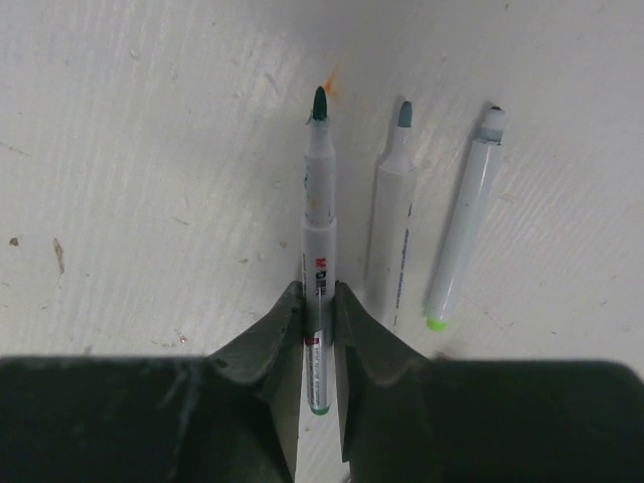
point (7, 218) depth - 5.6 inches.
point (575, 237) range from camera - 5.6 inches.
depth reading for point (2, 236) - 5.7 inches.
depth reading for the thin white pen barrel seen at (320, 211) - 4.7 inches.
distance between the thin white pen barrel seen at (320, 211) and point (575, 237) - 3.8 inches.
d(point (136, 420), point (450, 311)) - 5.3 inches.
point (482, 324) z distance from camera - 6.3 inches.
